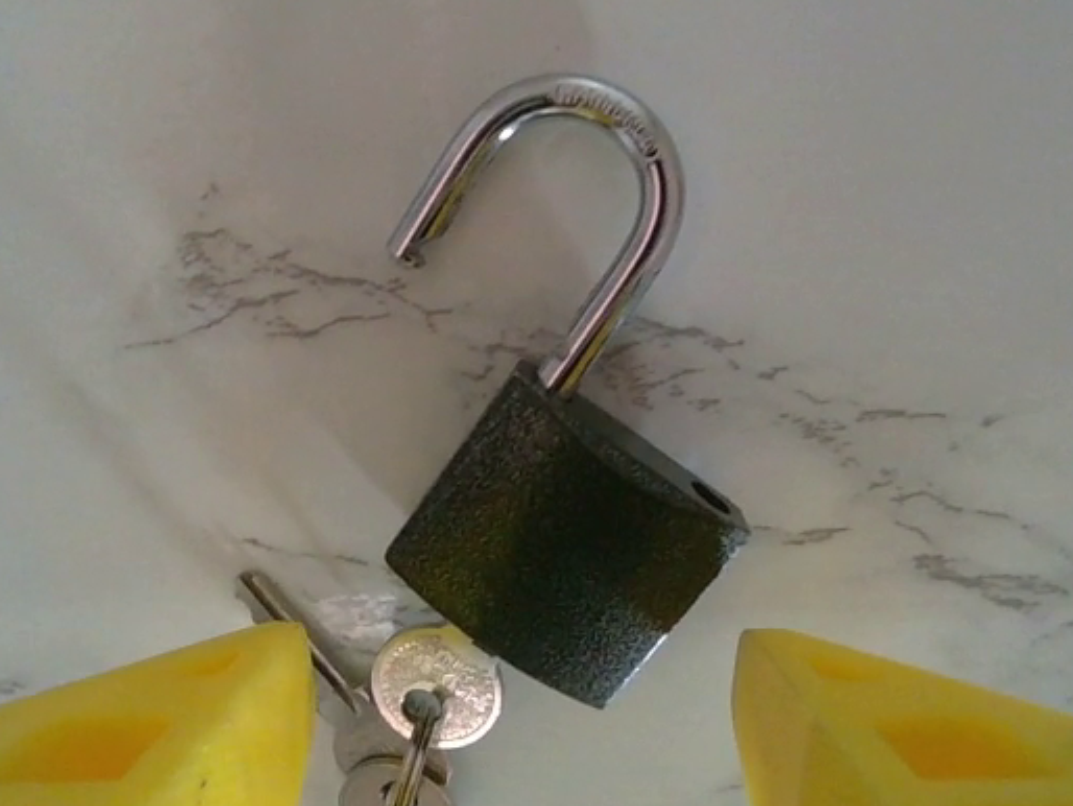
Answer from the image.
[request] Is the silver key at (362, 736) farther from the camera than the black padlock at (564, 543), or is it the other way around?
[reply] The silver key
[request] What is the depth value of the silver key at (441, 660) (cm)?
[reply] 10.6 cm
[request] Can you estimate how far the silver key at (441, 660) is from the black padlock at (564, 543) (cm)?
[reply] 3.0 cm
